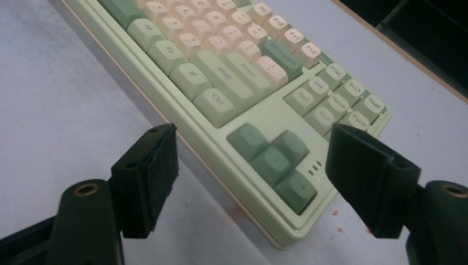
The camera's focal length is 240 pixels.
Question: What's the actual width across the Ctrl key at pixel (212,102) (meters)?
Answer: around 0.022 m

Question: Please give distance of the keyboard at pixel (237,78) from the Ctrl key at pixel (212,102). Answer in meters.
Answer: around 0.029 m

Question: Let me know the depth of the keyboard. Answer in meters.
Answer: around 0.158 m

